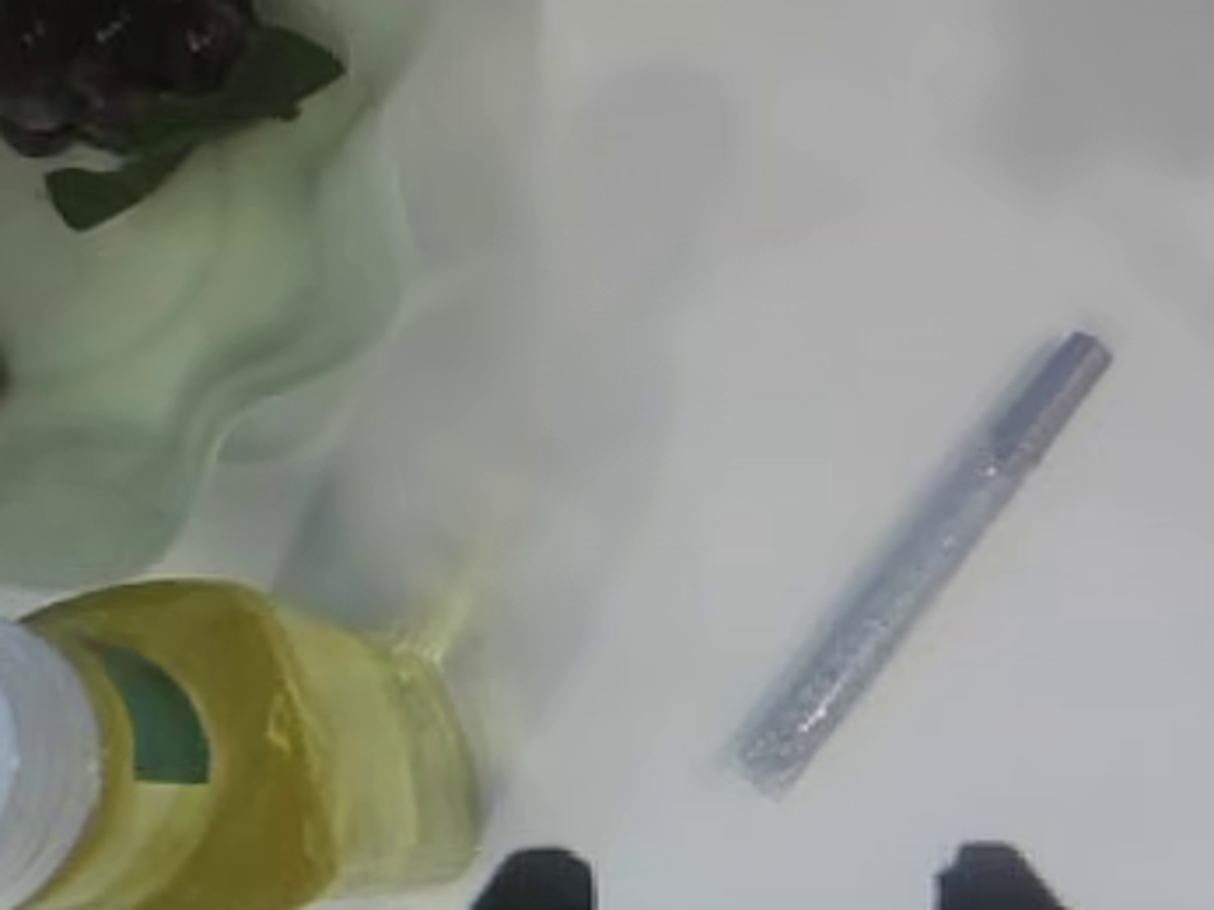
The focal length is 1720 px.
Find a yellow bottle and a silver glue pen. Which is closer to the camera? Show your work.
Yellow bottle: at (131, 764), depth: about 22.5 cm
Silver glue pen: at (918, 561), depth: about 39.5 cm
Comparison: 22.5 < 39.5
Answer: yellow bottle
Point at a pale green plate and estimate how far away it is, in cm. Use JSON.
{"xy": [271, 257], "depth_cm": 41.8}
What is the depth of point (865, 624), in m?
0.40
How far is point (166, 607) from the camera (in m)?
0.27
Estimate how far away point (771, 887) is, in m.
0.39
